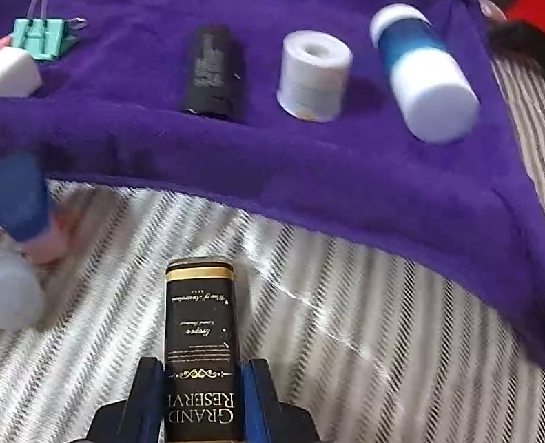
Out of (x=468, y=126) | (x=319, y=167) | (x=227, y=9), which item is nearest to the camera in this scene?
(x=319, y=167)

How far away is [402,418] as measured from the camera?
0.12m

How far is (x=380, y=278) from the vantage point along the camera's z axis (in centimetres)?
14.8

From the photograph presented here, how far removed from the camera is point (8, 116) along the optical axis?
140 mm

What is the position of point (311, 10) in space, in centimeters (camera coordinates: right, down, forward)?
(3.0, -14.0, 25.8)

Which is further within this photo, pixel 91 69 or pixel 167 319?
pixel 91 69

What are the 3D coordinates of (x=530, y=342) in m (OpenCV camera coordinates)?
(0.099, 0.041, 0.133)

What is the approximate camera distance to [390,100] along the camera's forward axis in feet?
0.67

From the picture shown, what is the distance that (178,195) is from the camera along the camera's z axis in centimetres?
16.3

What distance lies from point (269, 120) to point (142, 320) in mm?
104

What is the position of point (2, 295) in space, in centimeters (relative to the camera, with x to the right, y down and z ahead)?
(-8.3, 2.2, 11.1)

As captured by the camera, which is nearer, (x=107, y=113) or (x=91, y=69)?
(x=107, y=113)

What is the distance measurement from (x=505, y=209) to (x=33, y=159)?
0.16 meters

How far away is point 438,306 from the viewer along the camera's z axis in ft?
0.47

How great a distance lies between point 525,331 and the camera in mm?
133

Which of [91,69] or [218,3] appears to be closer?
[91,69]

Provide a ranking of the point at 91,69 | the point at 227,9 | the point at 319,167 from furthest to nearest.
the point at 227,9 → the point at 91,69 → the point at 319,167

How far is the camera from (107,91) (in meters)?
0.20

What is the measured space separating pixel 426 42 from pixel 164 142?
132 mm

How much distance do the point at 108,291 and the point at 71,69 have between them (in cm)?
14.1

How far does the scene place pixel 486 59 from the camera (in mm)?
186

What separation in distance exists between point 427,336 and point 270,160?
0.260ft

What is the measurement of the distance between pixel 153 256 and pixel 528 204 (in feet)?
0.43
